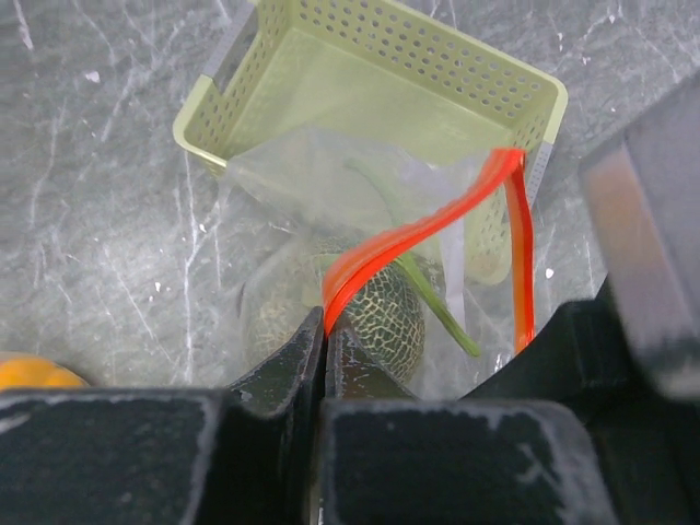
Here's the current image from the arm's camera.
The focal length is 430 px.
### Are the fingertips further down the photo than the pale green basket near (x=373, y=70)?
Yes

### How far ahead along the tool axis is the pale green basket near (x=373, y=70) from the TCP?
37.4 cm

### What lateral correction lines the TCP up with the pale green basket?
Right by 2.0 cm

